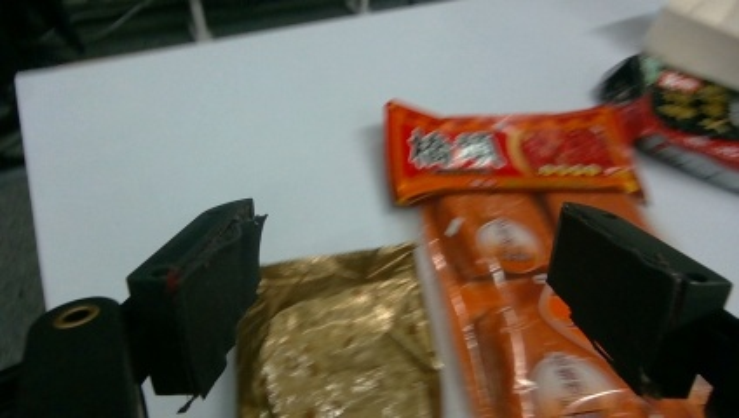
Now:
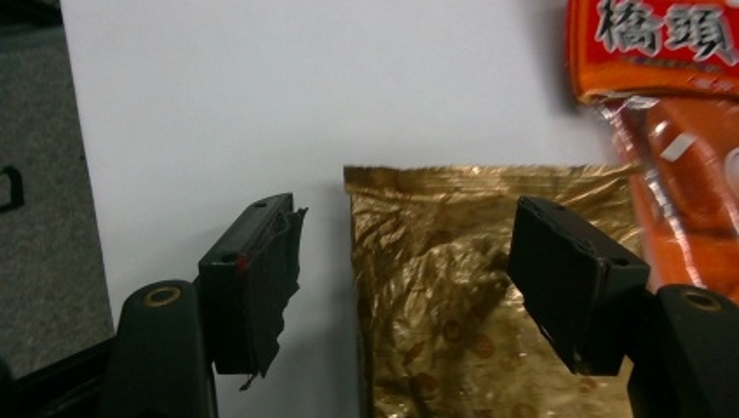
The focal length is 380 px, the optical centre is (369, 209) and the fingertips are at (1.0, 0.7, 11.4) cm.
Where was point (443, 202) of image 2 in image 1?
[297, 283]
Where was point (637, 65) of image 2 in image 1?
[436, 175]
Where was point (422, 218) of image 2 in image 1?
[279, 295]
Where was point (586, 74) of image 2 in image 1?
[402, 185]
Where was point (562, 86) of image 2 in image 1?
[391, 195]
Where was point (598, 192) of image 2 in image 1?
[395, 262]
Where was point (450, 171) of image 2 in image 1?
[299, 262]
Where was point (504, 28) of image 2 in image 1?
[351, 160]
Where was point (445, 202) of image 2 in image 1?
[298, 283]
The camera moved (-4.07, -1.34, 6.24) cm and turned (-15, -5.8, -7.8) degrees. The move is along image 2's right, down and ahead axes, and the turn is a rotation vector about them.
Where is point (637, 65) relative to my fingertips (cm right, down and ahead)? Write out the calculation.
Same point in image 1: (436, 175)
Lens distortion: small
With the camera's turn undone = (436, 175) rotated by (15, 5.8, 7.8) degrees = (493, 81)
Shift in x = 493 − 637 = -144 px
Pixels from centre = 493 − 369 = 124 px
Depth = (focal length × move right − pixels from centre × move ahead) / shift = (380 × (-4.07) − 124 × 6.24) / (-144) = (-1546.6 − 773.76) / (-144) = -2320.36 / (-144) = 16.1 cm
Right of the camera ≈ 11.5 cm
Down from the camera ≈ -6.2 cm
From the fingertips = (right, down, depth) − fingertips = (11.5, -6.2, 16.1) − (1.0, 0.7, 11.4) = (10.5, -6.9, 4.7) cm
Between the fingers? no
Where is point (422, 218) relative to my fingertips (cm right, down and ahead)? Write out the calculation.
Same point in image 1: (279, 295)
Lens distortion: small
With the camera's turn undone = (279, 295) rotated by (15, 5.8, 7.8) degrees = (317, 184)
Shift in x = 317 − 422 = -105 px
Pixels from centre = 317 − 369 = -52 px
Depth = (focal length × move right − pixels from centre × move ahead) / shift = (380 × (-4.07) − (-52) × 6.24) / (-105) = (-1546.6 − (-324.48)) / (-105) = -1222.12 / (-105) = 11.6 cm
Right of the camera = (x − centre x) × depth / focal length = (422 − 369) × 11.6 / 380 = 1.6 cm
Down from the camera = (y − centre y) × depth / focal length = (218 − 209) × 11.6 / 380 = 0.3 cm
From the fingertips = (right, down, depth) − fingertips = (1.6, 0.3, 11.6) − (1.0, 0.7, 11.4) = (0.6, -0.4, 0.2) cm
Between the fingers? yes
